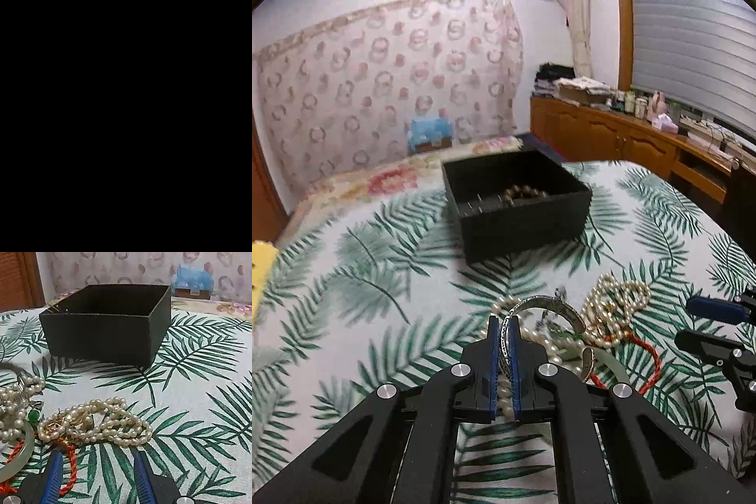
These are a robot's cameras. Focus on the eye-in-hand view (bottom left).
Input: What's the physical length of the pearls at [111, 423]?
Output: 8.3cm
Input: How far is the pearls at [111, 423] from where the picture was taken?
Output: 17.7cm
